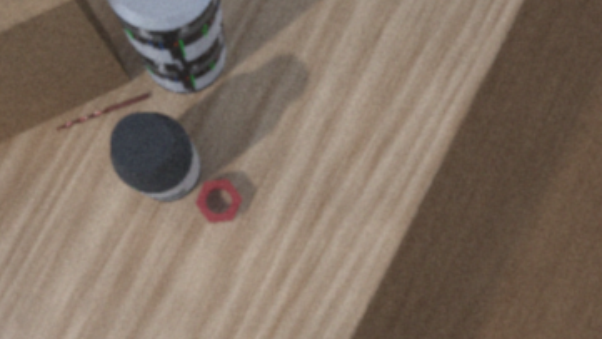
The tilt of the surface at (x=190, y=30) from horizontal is 89 deg.
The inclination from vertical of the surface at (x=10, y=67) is 0 deg.
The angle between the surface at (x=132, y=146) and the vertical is 90 deg.
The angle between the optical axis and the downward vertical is 8 deg.
